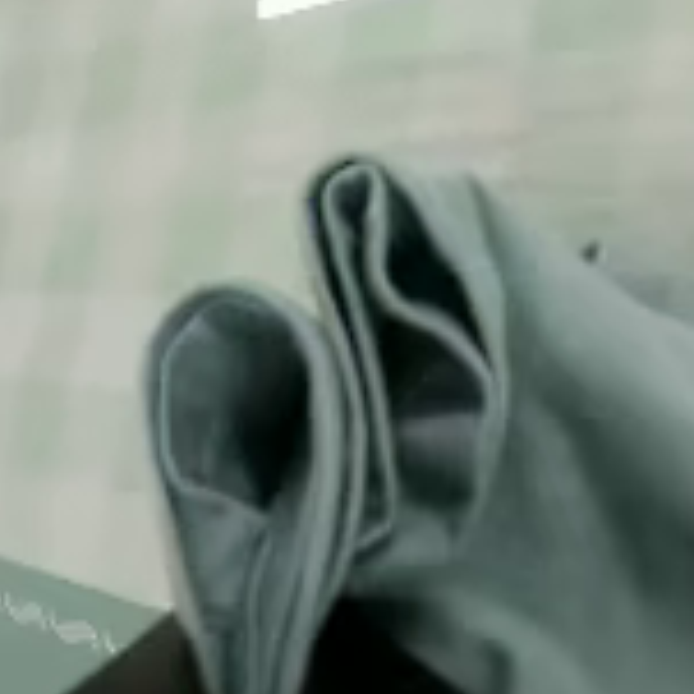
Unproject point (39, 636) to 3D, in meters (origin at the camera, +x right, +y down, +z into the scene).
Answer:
(-0.128, 0.121, 0.425)

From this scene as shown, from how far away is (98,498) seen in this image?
0.421 metres

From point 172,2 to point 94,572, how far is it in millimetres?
248

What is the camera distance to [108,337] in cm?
44.2

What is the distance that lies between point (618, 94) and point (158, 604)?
0.233m

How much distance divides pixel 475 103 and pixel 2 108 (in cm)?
30.8

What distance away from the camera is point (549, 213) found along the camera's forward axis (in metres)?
0.315

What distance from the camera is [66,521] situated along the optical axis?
16.99 inches

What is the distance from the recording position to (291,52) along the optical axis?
1.329 ft

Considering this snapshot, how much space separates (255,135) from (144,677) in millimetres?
294

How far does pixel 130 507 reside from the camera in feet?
1.334

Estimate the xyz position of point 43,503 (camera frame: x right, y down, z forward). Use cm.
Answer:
(-13.1, 6.8, 44.5)

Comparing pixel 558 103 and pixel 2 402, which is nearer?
pixel 558 103

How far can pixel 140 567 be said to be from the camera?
1.293ft

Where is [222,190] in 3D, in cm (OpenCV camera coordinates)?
(-4.8, -6.1, 41.2)

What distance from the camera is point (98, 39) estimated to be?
0.500m

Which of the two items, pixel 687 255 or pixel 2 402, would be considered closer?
pixel 687 255

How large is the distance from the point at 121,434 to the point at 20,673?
112mm

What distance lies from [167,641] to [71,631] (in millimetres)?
278

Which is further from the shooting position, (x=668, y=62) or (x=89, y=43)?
(x=89, y=43)

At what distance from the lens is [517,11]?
1.113 feet
